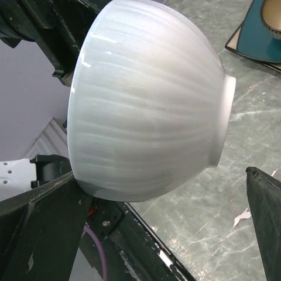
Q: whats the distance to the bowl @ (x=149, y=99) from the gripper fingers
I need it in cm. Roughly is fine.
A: About 6 cm.
